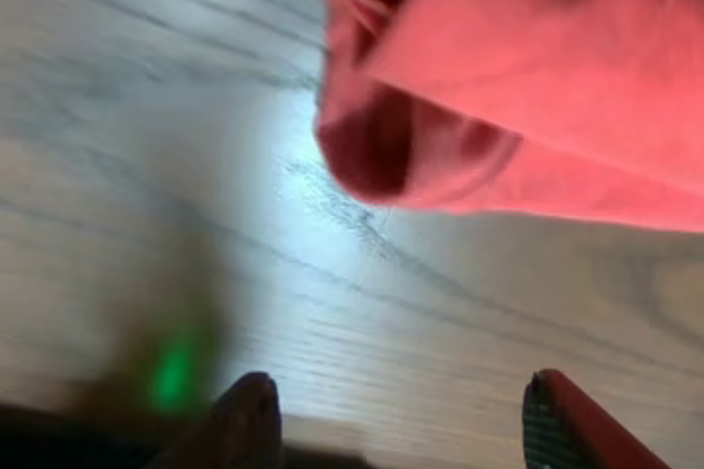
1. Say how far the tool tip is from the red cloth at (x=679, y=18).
approximately 10.5 cm
